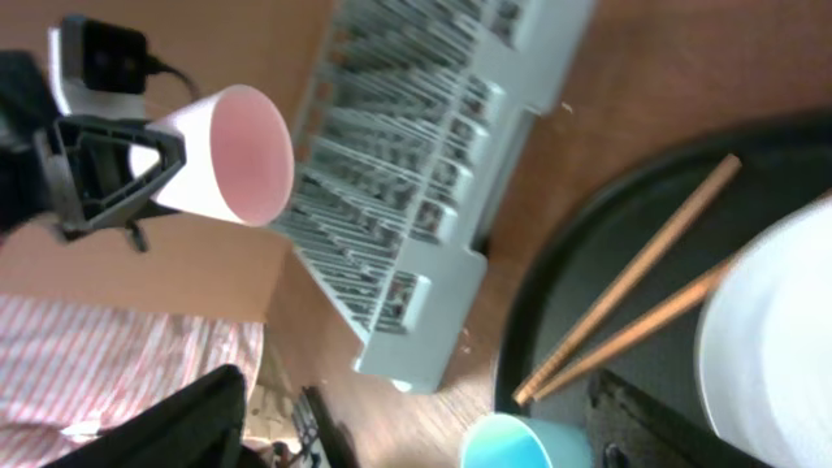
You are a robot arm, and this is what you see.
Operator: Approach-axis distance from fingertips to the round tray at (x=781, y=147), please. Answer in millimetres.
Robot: Estimated 178mm.
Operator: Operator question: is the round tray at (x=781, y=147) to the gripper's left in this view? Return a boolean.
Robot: false
